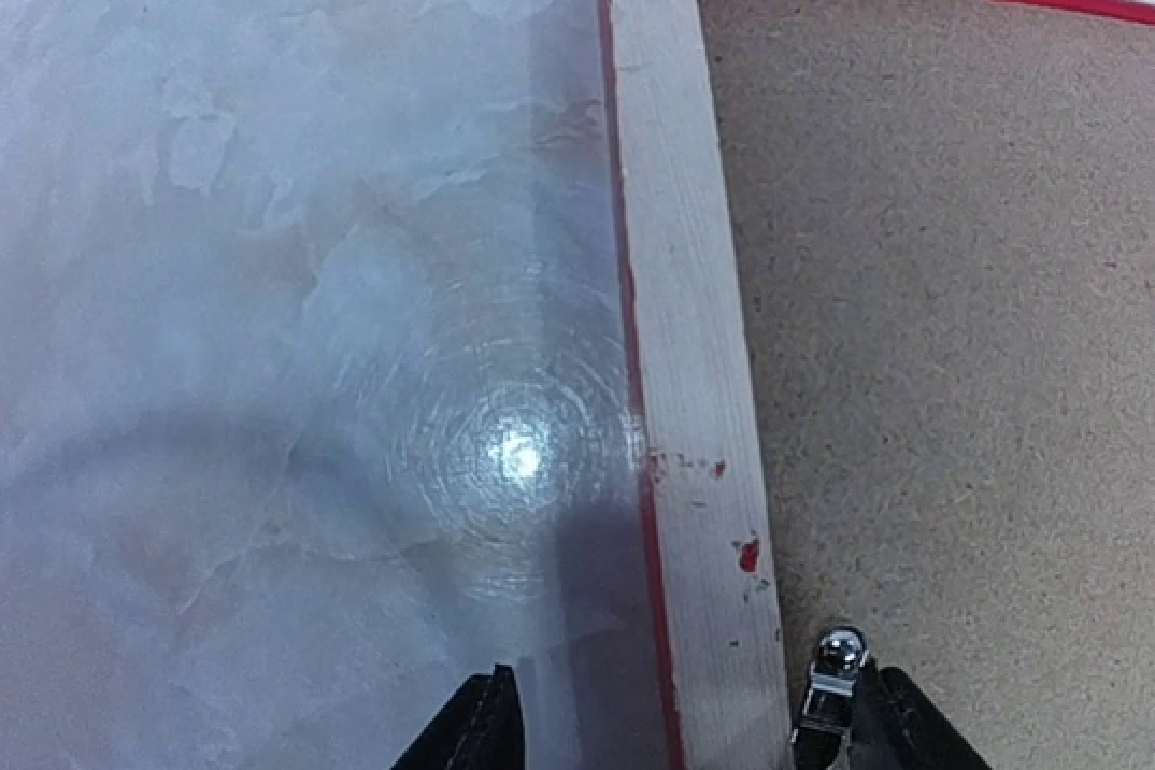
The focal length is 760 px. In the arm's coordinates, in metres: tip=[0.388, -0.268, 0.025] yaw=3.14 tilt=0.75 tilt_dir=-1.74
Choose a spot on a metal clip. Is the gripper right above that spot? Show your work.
Metal clip: at (842, 652)
Going straight down, the gripper lands at: (683, 706)
Offset right in the image: about 0.024 m
Offset up in the image: about 0.005 m
Image right, in the arm's axes = (cos(yaw), sin(yaw)) = (cos(3.14), sin(3.14)) = (-1.000, 0.002)
Image up, in the arm's axes = (-sin(yaw), cos(yaw)) = (-0.002, -1.000)
Move = offset right * image right + offset up * image up = 0.024 * (-1.000, 0.002) + 0.005 * (-0.002, -1.000) = (-0.024, -0.005) m
Target = tip + move = (0.388, -0.268) + (-0.024, -0.005) = (0.364, -0.273) m
Length of the move = sqrt((-0.024)^2 + (-0.005)^2) = 0.025 m
Lined up (within 0.02 m)? 0.025 >= 0.02, so no
